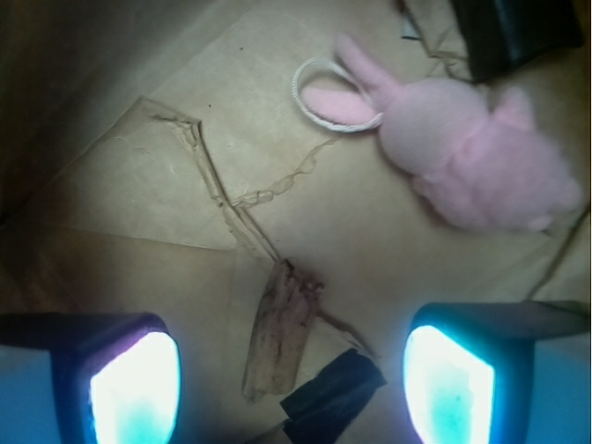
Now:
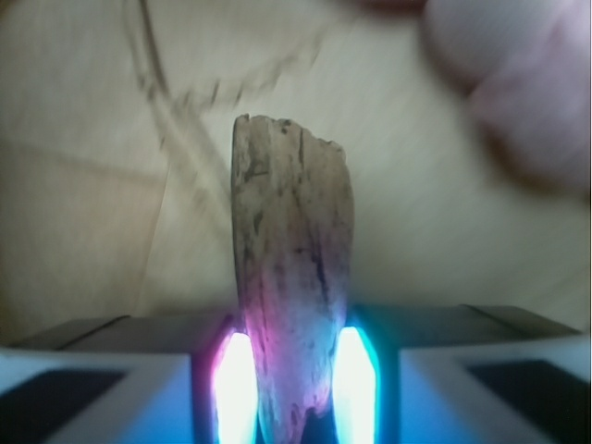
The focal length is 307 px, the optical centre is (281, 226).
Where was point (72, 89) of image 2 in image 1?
[169, 203]
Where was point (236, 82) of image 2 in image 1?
[268, 189]
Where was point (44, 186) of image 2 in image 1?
[162, 262]
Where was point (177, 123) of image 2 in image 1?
[237, 218]
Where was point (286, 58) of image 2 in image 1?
[296, 171]
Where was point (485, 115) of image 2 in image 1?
[420, 194]
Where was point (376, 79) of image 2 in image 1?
[352, 175]
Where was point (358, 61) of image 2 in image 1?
[340, 166]
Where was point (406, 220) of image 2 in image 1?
[380, 256]
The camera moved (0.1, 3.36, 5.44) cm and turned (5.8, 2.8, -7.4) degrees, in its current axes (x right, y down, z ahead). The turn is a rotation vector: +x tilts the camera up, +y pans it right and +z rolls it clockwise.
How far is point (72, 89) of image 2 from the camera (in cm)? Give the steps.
Same point in image 1: (169, 203)
Lens distortion: too large to triangulate
Depth by eye ≈ 7.7 cm
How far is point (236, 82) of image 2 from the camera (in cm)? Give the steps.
Same point in image 1: (268, 189)
Lens distortion: small
With the camera's turn undone = (268, 189) rotated by (-5.8, -2.8, 7.4) degrees = (256, 218)
Disparity in y = 218 − 82 = 136 px
Pixels from centre = 218 − 226 = -8 px
Depth = (focal length × move down − pixels from centre × move ahead) ÷ disparity = (307 × 3.36 − (-8) × 5.44) ÷ 136 = (1031.52 − (-43.52)) ÷ 136 = 1075.04 ÷ 136 = 7.9 cm
